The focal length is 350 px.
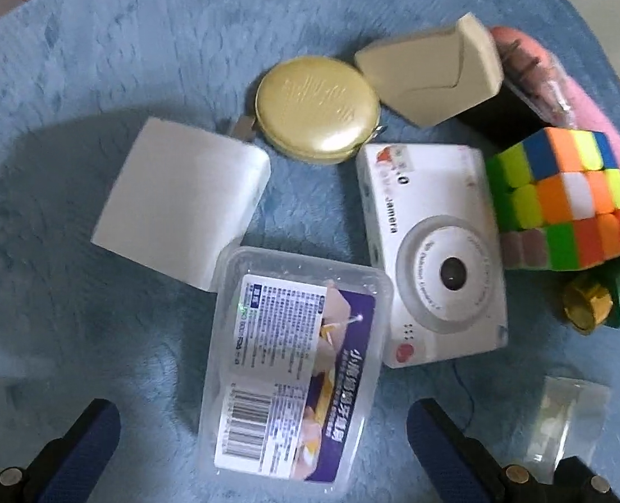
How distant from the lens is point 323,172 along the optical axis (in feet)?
0.502

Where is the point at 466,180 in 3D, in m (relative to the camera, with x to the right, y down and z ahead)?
(0.069, -0.033, 0.138)

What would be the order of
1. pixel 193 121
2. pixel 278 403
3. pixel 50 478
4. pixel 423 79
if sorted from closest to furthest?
pixel 50 478 < pixel 278 403 < pixel 423 79 < pixel 193 121

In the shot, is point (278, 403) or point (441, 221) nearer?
point (278, 403)

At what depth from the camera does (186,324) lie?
13.9cm

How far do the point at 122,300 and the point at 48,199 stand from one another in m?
0.073

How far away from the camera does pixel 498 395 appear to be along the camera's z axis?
0.476 ft

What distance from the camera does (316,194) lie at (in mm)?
151

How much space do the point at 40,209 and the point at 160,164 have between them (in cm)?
8.5

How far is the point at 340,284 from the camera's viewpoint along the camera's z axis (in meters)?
0.114

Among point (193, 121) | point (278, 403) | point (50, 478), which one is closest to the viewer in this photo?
point (50, 478)

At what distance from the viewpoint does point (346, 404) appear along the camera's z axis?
10.9 cm

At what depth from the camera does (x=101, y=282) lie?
13.8 centimetres

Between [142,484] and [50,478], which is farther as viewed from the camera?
[142,484]

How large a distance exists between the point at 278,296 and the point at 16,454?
187 mm

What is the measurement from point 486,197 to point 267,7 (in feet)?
0.517

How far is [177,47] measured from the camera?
159 millimetres

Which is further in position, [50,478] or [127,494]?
[127,494]

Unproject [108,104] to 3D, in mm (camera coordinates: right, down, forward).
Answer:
(-103, -84, 151)

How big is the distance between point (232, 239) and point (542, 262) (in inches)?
4.96

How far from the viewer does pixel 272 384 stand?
0.108m

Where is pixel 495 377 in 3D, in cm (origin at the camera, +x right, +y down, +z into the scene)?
(9.5, 5.8, 14.6)

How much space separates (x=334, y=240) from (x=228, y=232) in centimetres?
4.9
